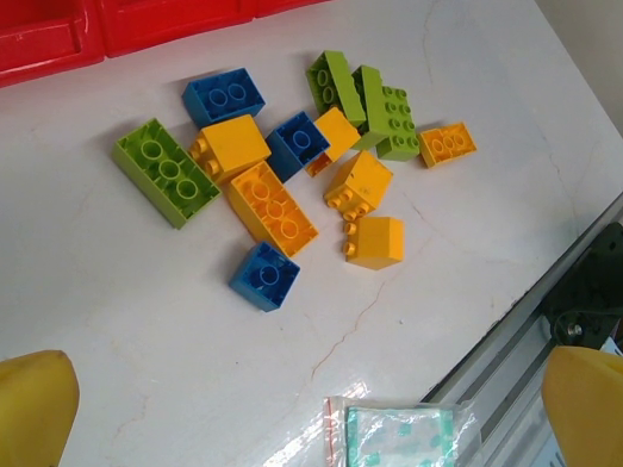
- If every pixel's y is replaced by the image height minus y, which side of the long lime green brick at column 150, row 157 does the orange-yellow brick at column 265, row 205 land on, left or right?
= right
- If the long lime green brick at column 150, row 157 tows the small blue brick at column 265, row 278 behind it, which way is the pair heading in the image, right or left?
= left
